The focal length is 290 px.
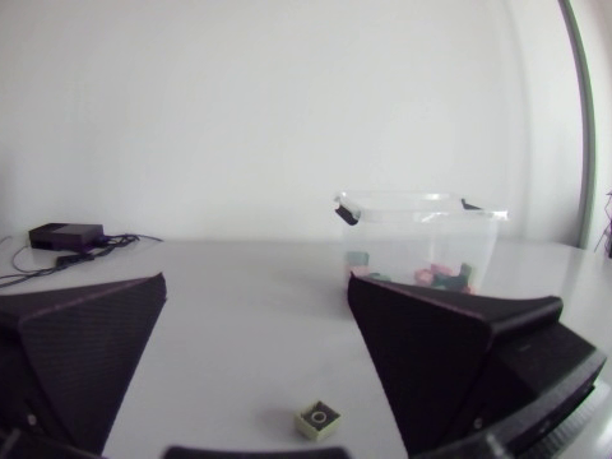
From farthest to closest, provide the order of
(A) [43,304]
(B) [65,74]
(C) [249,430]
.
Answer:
(B) [65,74]
(C) [249,430]
(A) [43,304]

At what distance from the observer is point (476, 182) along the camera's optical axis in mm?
850

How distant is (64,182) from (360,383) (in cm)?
99.1

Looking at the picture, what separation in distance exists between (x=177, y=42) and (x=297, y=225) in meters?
0.641

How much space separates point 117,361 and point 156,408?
246 mm

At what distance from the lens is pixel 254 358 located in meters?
0.340

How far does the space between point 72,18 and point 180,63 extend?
523mm

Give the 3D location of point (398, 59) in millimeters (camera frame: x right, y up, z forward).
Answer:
(297, 491, 724)

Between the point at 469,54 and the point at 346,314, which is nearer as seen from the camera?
the point at 346,314

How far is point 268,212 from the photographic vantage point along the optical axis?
0.798 metres

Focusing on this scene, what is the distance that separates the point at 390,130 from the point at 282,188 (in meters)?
0.356

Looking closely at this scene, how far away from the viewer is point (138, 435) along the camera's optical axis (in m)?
0.191

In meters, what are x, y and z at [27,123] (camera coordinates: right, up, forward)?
(-0.977, 0.370, 0.614)

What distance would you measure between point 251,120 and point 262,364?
24.26 inches

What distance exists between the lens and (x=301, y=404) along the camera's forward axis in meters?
0.269

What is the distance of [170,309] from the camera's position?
432 millimetres

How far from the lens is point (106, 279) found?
1.620 feet

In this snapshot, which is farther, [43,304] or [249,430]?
[249,430]

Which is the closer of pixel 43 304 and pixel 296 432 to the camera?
pixel 43 304

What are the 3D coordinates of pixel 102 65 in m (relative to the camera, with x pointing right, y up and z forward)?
(-0.609, 0.507, 0.620)

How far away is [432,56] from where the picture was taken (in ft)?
2.396

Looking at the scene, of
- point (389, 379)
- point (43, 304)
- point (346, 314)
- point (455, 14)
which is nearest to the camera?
point (43, 304)

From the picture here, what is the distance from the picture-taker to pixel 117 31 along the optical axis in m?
0.597
